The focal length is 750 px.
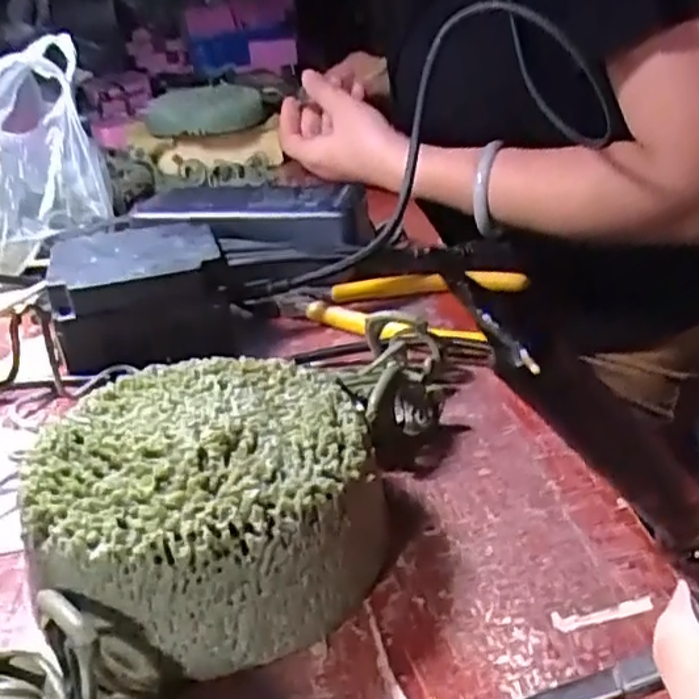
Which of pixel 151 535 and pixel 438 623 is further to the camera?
pixel 438 623

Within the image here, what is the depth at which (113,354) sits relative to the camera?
1.124ft

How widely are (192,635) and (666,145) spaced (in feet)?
1.38

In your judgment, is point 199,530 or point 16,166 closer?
point 199,530

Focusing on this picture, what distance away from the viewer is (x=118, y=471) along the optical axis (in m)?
0.21

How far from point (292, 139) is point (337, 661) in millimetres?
481

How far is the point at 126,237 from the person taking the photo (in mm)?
379

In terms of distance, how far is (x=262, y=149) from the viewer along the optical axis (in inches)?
26.79

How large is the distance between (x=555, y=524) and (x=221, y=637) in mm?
112

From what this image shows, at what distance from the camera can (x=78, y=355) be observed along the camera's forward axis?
0.34m

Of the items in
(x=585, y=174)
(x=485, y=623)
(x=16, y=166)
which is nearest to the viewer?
(x=485, y=623)

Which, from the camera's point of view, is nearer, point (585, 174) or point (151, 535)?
point (151, 535)

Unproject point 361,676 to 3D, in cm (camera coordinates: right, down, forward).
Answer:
(0.3, 8.6, 19.6)

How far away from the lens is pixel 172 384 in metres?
0.25

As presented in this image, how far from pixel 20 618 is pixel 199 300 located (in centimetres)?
16.0

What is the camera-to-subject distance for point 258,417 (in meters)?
0.23

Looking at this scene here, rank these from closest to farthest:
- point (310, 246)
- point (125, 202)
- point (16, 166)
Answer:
1. point (310, 246)
2. point (16, 166)
3. point (125, 202)

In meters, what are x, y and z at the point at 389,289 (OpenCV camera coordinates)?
(0.022, -0.033, 0.408)

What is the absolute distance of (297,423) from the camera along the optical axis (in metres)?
0.23

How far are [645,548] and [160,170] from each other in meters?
0.54

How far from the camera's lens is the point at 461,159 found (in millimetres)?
549

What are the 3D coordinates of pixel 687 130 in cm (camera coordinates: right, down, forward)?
(20.8, -13.5, 45.9)

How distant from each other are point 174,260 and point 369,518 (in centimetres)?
17.4
